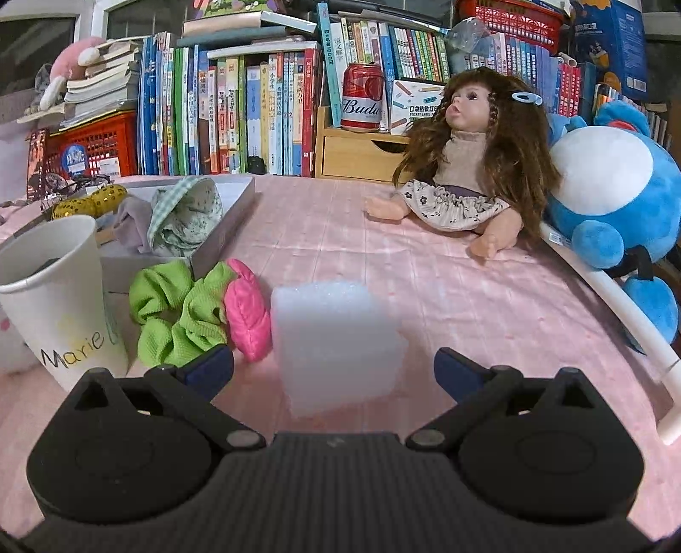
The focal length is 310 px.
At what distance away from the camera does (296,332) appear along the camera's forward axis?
0.463 feet

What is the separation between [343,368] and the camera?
0.443 feet

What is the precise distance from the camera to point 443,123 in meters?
0.372

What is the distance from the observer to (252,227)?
0.342m

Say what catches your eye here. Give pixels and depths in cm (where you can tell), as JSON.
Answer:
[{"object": "paper cup", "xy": [60, 294]}, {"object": "blue plush", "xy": [613, 187]}, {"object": "grey box", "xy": [226, 221], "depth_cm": 28.6}, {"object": "green scrunchie", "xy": [179, 311]}, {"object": "doll", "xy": [468, 170], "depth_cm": 34.2}, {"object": "white foam block", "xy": [334, 345], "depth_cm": 13.7}]

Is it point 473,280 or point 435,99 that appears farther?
point 435,99

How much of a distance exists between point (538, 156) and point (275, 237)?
0.292 metres

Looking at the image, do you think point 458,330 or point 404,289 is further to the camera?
point 404,289

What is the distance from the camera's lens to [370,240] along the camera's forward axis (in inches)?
12.93

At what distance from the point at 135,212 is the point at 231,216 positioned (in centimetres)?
9.8

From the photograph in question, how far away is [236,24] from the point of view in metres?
0.431

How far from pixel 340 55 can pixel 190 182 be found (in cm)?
40.3

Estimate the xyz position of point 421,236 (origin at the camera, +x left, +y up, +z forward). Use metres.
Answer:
(-0.094, 0.038, 0.341)

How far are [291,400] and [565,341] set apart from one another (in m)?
0.216

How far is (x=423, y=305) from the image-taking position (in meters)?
0.240

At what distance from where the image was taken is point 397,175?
0.400 meters

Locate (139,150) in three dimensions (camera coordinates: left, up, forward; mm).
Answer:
(395, 242, 518)

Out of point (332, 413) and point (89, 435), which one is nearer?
point (89, 435)
